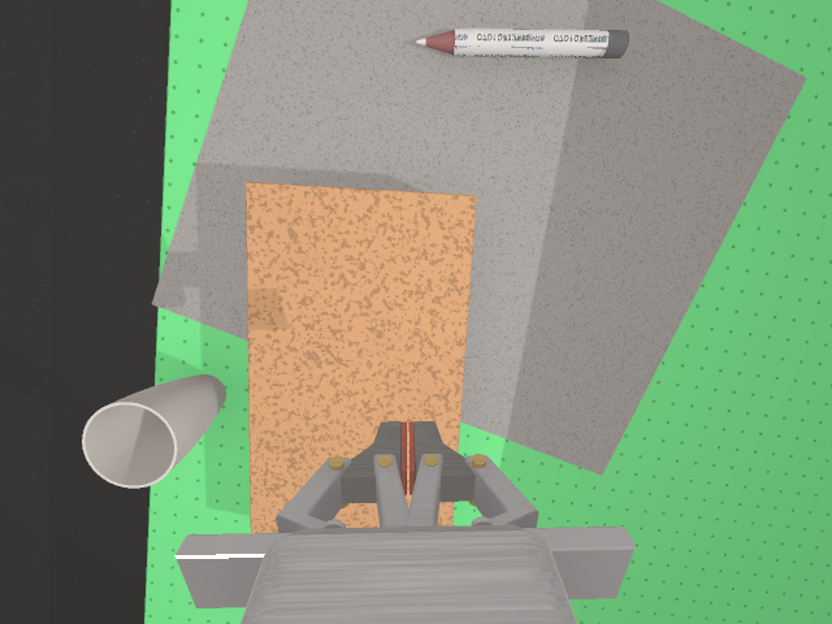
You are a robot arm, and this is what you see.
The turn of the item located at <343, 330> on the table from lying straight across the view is 87°.
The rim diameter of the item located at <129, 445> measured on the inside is 4.9 cm.
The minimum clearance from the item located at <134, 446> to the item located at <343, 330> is 3.3 cm.
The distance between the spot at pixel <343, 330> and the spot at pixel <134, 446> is 15.6 cm.
